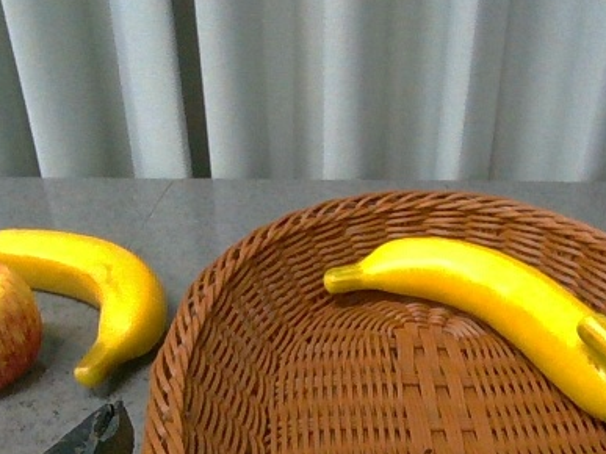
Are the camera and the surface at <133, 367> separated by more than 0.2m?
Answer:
Yes.
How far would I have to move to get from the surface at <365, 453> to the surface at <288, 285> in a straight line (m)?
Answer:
0.121m.
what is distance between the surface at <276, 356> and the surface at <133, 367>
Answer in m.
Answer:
0.085m.
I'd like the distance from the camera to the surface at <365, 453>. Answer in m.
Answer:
0.280m.
